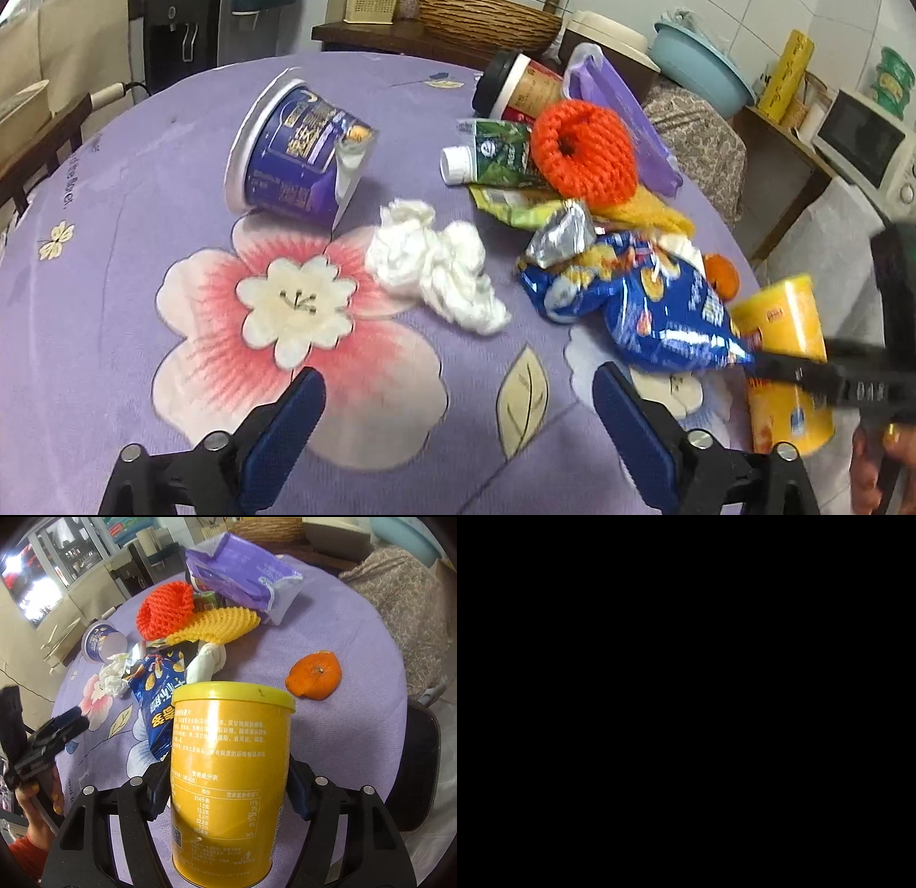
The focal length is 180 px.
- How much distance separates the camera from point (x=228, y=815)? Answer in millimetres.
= 60
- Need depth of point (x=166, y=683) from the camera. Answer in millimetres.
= 142
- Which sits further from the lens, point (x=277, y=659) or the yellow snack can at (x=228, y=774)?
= point (x=277, y=659)
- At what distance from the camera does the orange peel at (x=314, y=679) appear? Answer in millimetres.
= 138
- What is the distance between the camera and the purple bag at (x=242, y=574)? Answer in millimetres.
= 181
